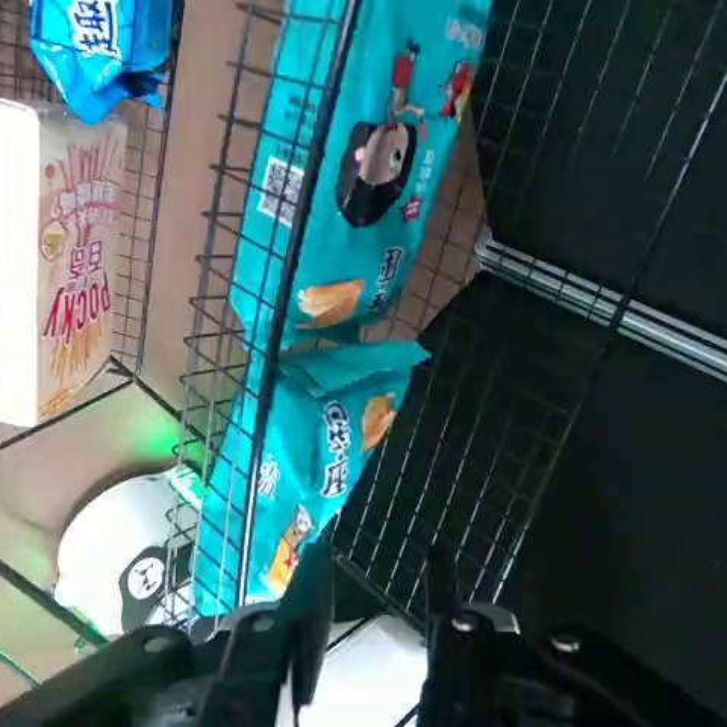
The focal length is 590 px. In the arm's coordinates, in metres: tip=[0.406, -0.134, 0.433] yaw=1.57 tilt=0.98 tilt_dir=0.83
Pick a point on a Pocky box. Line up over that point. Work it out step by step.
Pocky box: at (50, 256)
Where the gripper would land: (38, 273)
Error right in the picture ≈ 0.009 m
Error up in the picture ≈ 0.004 m
Picture right, in the arm's axes = (cos(yaw), sin(yaw)) = (cos(1.57), sin(1.57)) = (0.001, 1.000)
Picture up, in the arm's axes = (-sin(yaw), cos(yaw)) = (-1.000, 0.001)
Move = error right × picture right + error up × picture up = 0.009 × (0.001, 1.000) + 0.004 × (-1.000, 0.001) = (-0.004, 0.009) m
Target = tip + move = (0.406, -0.134) + (-0.004, 0.009) = (0.402, -0.125) m
Distance to move = √((-0.004)² + 0.009²) = 0.010 m
Lined up to begin with (within 0.02 m)? 0.010 < 0.02, so yes
